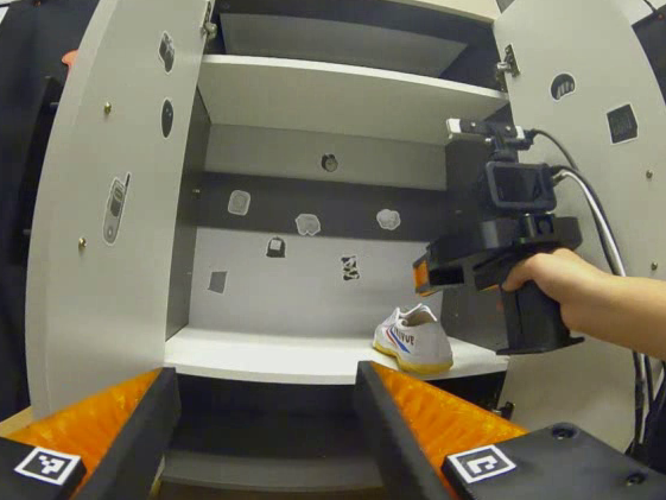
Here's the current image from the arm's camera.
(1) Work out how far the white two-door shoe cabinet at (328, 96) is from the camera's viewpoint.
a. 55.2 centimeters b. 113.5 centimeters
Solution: a. 55.2 centimeters
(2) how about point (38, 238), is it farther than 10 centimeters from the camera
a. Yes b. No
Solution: a. Yes
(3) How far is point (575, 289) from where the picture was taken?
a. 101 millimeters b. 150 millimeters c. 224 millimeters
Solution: c. 224 millimeters
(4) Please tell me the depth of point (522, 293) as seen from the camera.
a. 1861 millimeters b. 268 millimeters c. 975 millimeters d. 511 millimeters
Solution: b. 268 millimeters
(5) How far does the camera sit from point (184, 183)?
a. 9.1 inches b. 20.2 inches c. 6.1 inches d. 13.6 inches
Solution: b. 20.2 inches
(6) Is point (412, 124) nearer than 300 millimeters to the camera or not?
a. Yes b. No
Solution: b. No
